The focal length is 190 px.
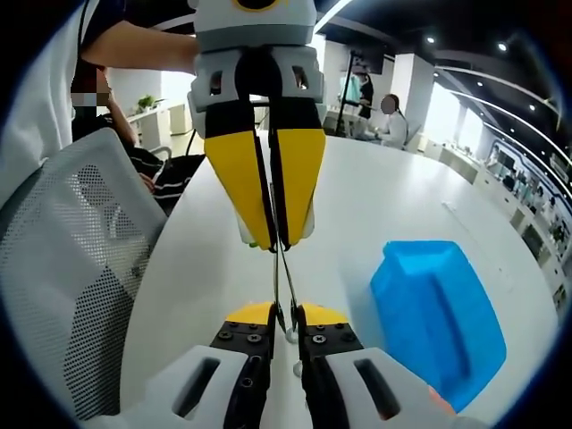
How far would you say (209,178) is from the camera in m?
0.320

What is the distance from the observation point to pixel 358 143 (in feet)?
2.197

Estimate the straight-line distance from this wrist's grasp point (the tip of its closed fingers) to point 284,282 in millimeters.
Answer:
48

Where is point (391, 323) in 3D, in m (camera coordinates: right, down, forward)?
(0.088, 0.089, 0.126)

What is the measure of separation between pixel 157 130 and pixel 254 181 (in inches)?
132.43

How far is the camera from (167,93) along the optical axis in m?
2.851

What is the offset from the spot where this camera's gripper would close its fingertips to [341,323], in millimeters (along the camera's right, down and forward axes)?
(23, -10, -44)

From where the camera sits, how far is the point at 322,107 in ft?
0.275

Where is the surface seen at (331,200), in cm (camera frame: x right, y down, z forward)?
(6.9, -2.9, 29.7)

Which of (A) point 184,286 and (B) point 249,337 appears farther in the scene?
(A) point 184,286

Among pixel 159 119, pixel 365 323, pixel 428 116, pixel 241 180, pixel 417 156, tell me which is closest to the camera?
pixel 241 180

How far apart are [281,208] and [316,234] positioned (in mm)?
165

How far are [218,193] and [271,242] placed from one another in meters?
0.241

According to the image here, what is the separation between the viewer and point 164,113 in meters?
2.353

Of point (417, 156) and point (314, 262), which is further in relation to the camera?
point (417, 156)

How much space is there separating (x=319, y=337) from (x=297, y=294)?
9.3 cm

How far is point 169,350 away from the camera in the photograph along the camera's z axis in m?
0.100

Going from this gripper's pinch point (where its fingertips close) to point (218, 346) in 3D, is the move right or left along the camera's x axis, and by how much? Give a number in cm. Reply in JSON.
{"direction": "left", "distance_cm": 3.1}

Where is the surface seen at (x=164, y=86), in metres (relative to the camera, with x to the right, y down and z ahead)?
(-2.727, -2.935, 2.736)

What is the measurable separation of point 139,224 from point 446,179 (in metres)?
0.912

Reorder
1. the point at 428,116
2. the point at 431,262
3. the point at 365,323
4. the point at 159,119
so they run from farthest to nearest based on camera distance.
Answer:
the point at 428,116 > the point at 159,119 > the point at 431,262 > the point at 365,323

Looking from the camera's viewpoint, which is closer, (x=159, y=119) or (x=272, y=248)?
(x=272, y=248)

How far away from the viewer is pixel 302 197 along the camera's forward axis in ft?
0.236

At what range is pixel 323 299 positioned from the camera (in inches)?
6.35

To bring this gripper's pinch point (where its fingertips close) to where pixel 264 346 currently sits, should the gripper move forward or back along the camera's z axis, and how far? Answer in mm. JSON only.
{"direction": "back", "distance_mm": 61}

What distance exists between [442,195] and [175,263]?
2.011ft

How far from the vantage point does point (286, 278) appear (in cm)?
17.7
